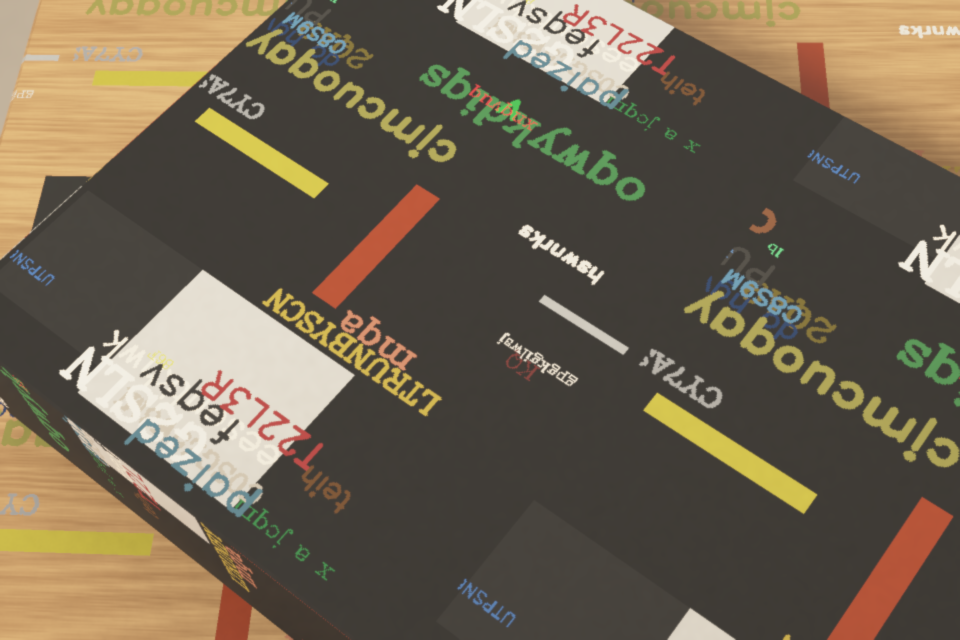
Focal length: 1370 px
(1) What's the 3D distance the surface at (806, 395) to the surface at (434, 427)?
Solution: 9.1 cm
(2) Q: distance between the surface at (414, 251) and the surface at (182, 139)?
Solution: 7.7 cm
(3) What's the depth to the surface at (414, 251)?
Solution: 36.0 cm
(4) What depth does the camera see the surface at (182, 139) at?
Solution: 38.2 cm
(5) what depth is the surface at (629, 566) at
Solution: 31.3 cm
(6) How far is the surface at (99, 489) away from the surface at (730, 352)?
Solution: 18.3 cm
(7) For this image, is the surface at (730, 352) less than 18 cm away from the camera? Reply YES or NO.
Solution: NO
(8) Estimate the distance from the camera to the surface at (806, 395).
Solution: 33.3 cm
